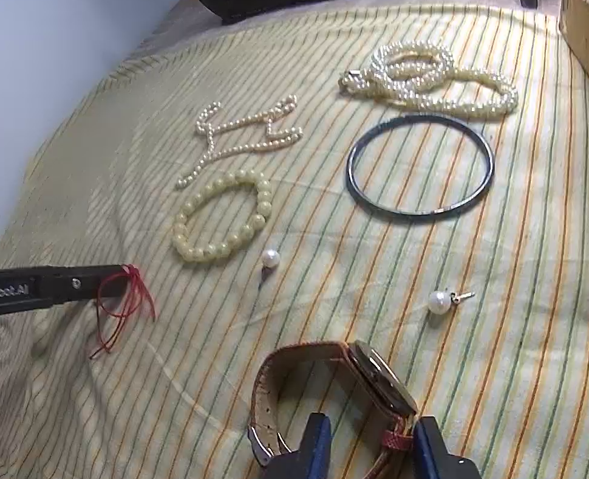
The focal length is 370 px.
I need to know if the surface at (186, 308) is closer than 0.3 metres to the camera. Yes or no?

Yes

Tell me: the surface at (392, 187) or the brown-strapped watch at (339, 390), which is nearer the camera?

The brown-strapped watch at (339, 390) is the nearer one.

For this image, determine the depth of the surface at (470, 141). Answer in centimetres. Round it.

It's about 17 centimetres away.

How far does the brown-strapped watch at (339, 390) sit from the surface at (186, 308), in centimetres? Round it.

Best guess: 9 centimetres.

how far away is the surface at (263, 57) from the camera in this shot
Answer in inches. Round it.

Depth: 12 inches.

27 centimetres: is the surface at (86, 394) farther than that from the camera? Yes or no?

No

